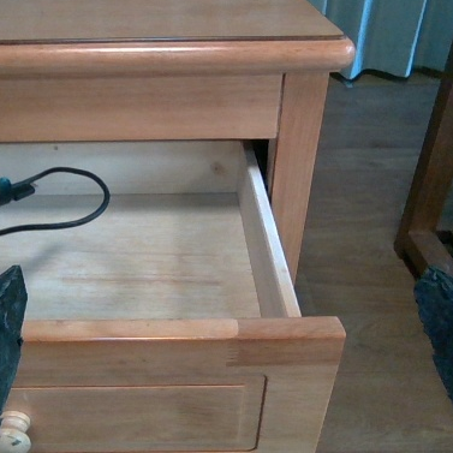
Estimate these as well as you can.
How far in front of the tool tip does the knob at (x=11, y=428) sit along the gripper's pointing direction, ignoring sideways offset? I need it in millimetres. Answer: Still 84mm.
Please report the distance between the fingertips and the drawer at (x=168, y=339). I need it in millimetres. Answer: The drawer at (x=168, y=339) is 161mm away.
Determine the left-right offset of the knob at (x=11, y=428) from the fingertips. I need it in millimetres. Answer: Best guess: 101mm to the left.
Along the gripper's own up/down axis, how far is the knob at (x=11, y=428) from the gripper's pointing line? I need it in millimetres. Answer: You need 193mm down.
